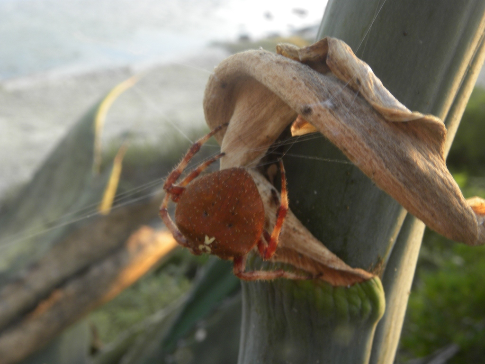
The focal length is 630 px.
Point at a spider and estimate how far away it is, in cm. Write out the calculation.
Pixel: (223, 214)
Opposite edges: (174, 169), (303, 278)
Size in pixels = √((303 − 174)² + (278 − 169)²) = 169 px
Real size ≈ 2.7 cm
Depth = focal length × real size ÷ size in pixels = 630 × 2.7 ÷ 169 = 10.1 cm
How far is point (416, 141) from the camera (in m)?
0.064
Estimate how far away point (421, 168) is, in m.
0.063
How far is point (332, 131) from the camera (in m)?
0.063
